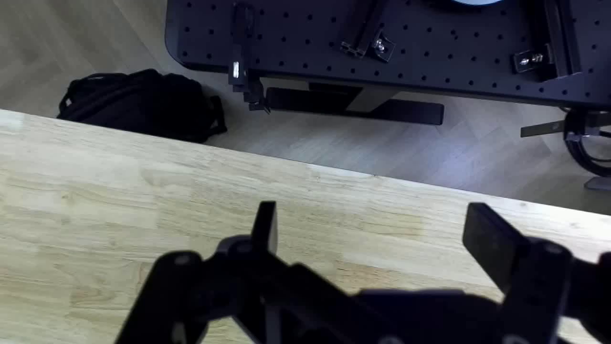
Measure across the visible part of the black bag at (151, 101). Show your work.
Physical size ≈ 48.3 cm
Opposite edges: (68, 87), (223, 114)
Size in pixels = √((223 − 68)² + (114 − 87)²) = 157 px
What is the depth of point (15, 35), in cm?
127.8
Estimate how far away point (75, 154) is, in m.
0.52
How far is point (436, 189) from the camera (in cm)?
53.1
